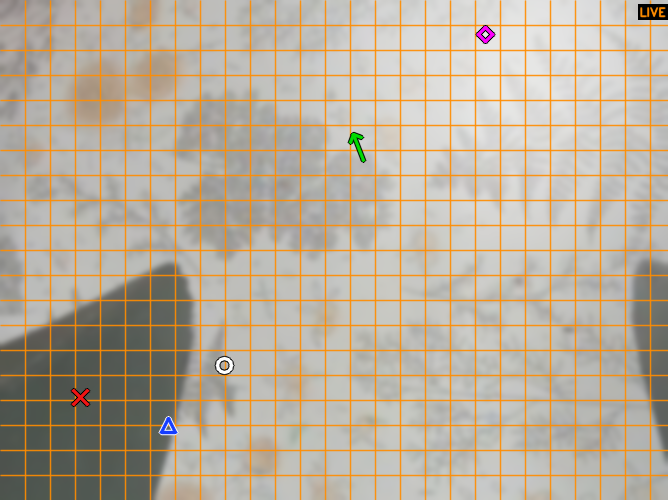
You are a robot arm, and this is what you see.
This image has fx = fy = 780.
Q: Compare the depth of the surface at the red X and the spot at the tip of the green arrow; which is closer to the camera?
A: the surface at the red X
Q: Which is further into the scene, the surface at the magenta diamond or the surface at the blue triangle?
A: the surface at the magenta diamond
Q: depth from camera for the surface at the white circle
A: approx. 417 mm
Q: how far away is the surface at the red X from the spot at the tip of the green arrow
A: approx. 300 mm
